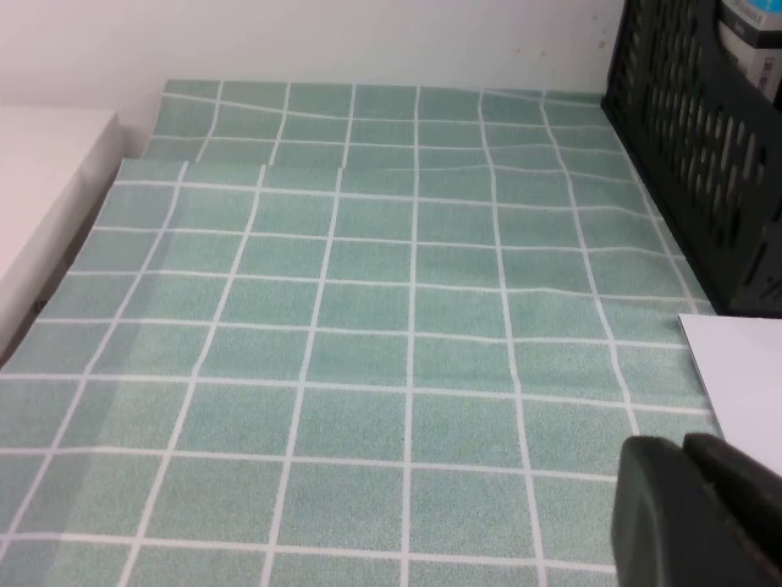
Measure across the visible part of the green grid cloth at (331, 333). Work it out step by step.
Physical span ≈ 31.1 cm
Opposite edges: (28, 333), (679, 333)
Span in the image = 679 − 28 = 651 px
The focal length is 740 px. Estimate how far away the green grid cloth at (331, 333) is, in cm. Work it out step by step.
Depth = focal length × physical span ÷ span in the image = 740 × 31.1 ÷ 651 = 35.4 cm
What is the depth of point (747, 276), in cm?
35.9
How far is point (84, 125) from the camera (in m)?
0.508
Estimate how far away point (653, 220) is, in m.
0.445
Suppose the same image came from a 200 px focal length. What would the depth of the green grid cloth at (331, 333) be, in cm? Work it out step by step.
Depth = focal length × physical span ÷ span in the image = 200 × 31.1 ÷ 651 = 9.6 cm
